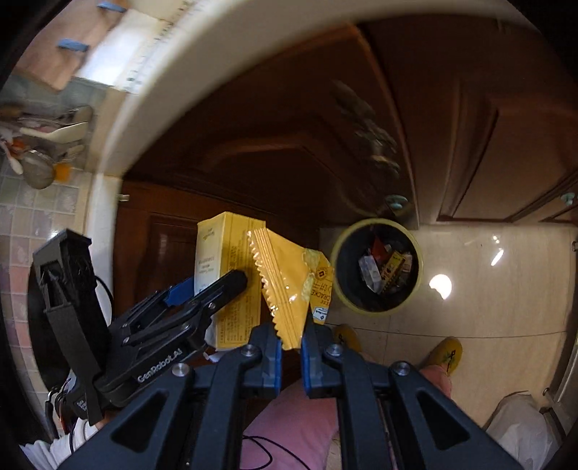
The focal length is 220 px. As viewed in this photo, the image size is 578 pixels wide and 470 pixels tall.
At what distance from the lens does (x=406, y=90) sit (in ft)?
0.348

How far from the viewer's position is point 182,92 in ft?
0.340

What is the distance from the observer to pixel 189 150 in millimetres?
204

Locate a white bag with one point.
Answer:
(520, 430)

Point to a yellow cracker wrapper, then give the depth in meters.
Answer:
(285, 282), 0.104 meters

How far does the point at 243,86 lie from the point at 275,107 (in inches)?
1.27

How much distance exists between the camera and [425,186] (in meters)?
0.286

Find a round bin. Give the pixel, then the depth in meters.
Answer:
[375,265], 0.631 meters

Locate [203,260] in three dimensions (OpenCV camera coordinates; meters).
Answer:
(-0.076, 0.010, 0.185)

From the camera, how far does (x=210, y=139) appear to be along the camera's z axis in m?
0.183

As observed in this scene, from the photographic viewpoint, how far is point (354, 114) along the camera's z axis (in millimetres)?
134

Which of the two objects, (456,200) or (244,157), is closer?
(244,157)

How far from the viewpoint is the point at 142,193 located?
0.291 meters

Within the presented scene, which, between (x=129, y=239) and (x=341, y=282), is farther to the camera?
(x=341, y=282)

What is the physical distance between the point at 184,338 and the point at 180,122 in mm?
162

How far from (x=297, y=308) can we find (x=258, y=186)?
11.61 inches

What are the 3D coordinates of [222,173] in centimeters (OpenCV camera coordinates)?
(-9.5, -10.7, 29.2)

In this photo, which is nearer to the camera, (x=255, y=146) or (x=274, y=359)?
(x=274, y=359)

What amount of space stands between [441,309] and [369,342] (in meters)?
0.285

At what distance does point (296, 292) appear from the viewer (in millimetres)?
103
